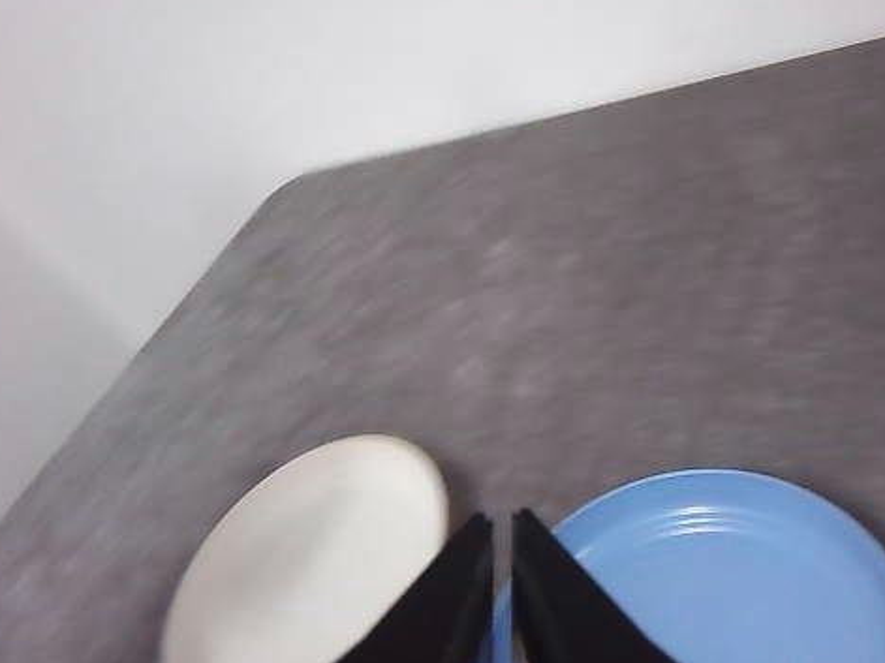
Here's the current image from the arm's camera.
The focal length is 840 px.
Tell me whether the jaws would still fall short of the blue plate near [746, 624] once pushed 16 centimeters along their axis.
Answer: Yes
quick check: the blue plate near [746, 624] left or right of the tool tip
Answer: That's right.
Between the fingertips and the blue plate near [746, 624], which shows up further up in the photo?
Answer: The fingertips are further up in the photo.
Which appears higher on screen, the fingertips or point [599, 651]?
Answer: The fingertips are higher in the picture.
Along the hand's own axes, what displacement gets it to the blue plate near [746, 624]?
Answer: It's 11.3 centimeters right, 19.1 centimeters down and 21.1 centimeters forward.
